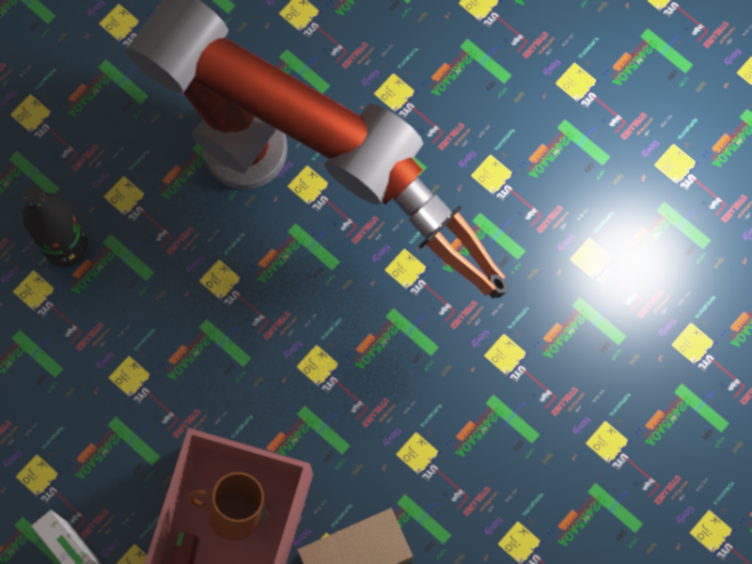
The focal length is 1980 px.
**Question:** Roughly how far is the bottle seen at [54, 227] from the box seen at [362, 543] in the actual scene?
**Answer:** About 2.3 ft.

**Question:** Tell me the distance from the camera to the spot at pixel [39, 531].
**Answer:** About 9.9 ft.

**Question:** How far does the camera sit from the bottle seen at [54, 227]?
**Answer:** About 10.2 ft.

**Question:** depth of the box seen at [362, 543]
**Answer:** About 10.2 ft.

**Question:** Not the pixel distance, the real one: how far is the mug seen at [232, 505] from the nut seen at [497, 286]?
**Answer:** About 1.8 ft.

